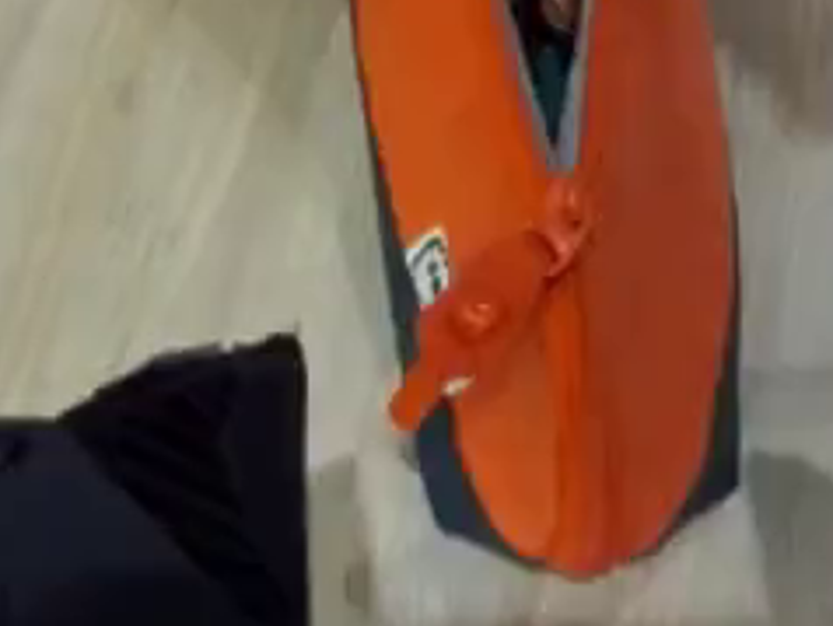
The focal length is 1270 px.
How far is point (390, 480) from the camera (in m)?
0.335
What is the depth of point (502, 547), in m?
0.321
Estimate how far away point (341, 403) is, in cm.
34.3
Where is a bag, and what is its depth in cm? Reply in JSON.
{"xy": [551, 162], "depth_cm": 25.3}
